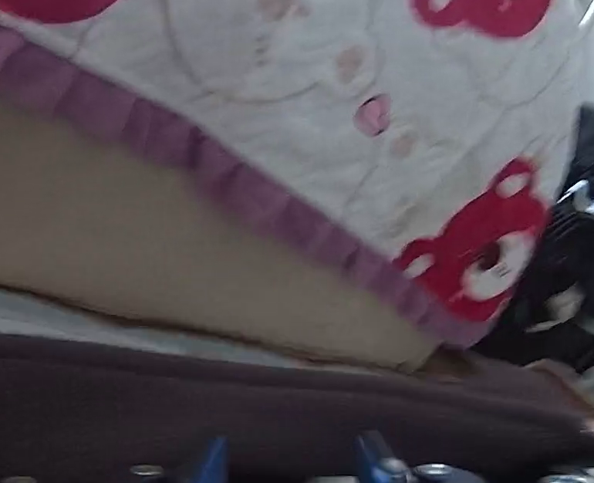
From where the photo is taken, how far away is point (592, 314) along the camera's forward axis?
2.639 feet

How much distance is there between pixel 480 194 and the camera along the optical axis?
2.245ft

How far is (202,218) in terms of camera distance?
0.552 metres

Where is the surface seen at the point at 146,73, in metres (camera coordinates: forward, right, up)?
(0.445, -0.120, 0.138)

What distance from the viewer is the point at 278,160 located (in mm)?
536

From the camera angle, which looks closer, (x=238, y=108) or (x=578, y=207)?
(x=238, y=108)

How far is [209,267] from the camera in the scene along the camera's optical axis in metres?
0.585

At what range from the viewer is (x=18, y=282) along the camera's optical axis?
1.625 feet

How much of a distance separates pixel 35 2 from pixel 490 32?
1.511 feet

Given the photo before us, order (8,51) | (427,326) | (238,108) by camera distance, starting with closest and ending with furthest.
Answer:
1. (8,51)
2. (238,108)
3. (427,326)

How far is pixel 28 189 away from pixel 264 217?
0.720 ft

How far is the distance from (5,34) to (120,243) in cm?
22.6

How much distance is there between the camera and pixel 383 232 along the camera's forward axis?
0.641 metres

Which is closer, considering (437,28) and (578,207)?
(437,28)

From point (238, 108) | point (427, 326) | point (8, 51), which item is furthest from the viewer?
point (427, 326)

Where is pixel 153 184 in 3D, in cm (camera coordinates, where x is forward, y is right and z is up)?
(51.0, -12.7, 5.3)

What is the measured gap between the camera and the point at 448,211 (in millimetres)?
675

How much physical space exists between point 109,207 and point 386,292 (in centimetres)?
34.7

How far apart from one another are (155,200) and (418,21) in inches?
12.33

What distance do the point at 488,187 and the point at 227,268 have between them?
0.333 meters

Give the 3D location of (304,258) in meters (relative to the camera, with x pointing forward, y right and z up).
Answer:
(0.629, 0.008, -0.018)

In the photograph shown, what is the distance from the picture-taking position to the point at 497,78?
621mm

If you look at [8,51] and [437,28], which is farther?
[437,28]
